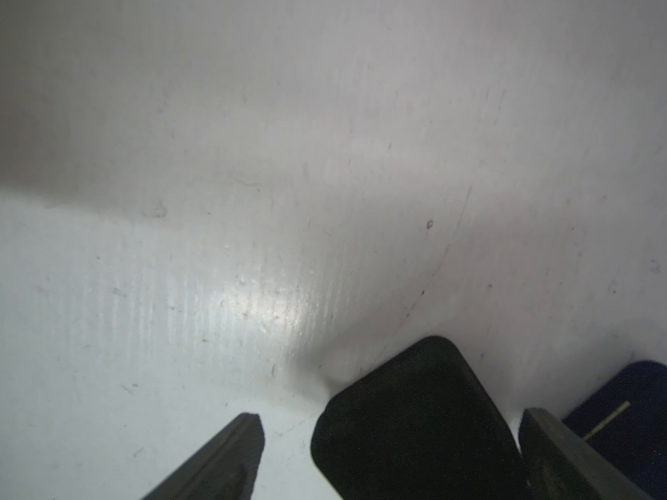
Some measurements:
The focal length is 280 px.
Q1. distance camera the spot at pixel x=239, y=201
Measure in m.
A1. 0.106

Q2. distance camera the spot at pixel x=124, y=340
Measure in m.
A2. 0.126

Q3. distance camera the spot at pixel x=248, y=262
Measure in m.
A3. 0.109

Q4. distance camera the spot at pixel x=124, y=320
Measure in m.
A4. 0.124

